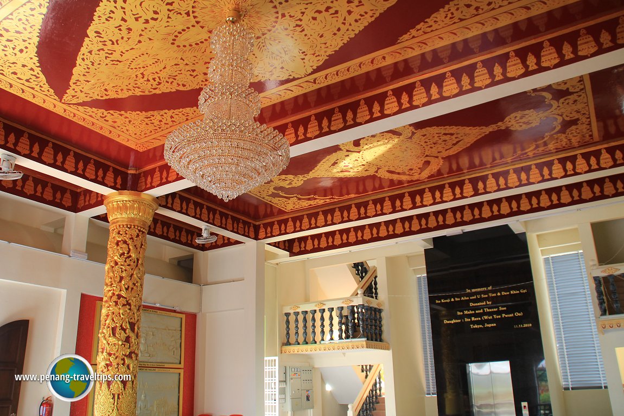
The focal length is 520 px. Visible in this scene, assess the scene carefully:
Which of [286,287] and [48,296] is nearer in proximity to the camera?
[48,296]

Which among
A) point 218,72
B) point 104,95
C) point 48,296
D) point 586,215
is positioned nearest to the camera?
point 218,72

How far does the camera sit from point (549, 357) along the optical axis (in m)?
10.3

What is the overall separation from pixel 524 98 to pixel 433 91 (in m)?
1.56

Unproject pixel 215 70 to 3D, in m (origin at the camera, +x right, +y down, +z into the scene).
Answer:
(-0.82, -1.16, 4.38)

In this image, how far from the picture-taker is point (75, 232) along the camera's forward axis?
7.77 metres

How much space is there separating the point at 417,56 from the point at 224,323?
252 inches

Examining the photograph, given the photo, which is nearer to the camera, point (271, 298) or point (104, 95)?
point (104, 95)

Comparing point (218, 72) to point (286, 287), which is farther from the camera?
point (286, 287)

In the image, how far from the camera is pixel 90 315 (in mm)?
7785

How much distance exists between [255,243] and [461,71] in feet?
18.6

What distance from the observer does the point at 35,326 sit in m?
7.15

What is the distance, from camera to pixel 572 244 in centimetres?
1126

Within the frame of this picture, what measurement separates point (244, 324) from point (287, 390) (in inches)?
130

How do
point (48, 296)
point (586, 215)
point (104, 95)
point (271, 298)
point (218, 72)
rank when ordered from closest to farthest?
point (218, 72)
point (104, 95)
point (48, 296)
point (586, 215)
point (271, 298)

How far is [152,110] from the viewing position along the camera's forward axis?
5.83 metres

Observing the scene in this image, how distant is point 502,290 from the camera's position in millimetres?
10125

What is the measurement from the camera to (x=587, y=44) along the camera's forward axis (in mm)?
4418

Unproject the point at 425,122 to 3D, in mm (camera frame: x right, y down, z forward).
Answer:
(1408, -1062, 6402)

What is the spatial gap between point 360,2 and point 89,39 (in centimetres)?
241

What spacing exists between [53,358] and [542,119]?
7241 mm

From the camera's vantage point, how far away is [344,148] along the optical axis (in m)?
6.98

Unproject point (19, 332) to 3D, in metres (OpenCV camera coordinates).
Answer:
(-3.93, 1.67, 6.95)
